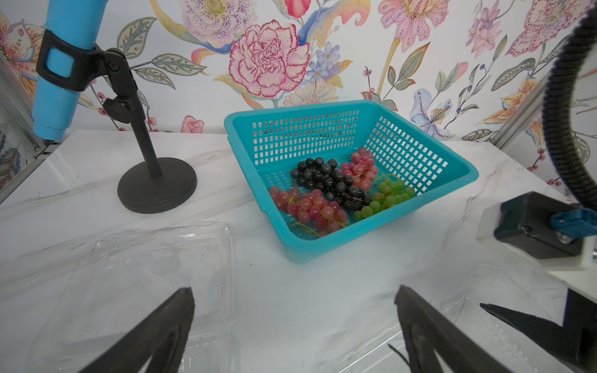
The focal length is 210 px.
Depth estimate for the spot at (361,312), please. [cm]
25.9 cm
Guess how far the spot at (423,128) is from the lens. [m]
0.601 m
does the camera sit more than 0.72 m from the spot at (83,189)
Nope
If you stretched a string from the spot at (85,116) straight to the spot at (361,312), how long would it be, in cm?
58.7 cm
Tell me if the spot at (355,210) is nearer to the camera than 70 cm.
Yep
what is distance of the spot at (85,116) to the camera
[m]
0.411 m
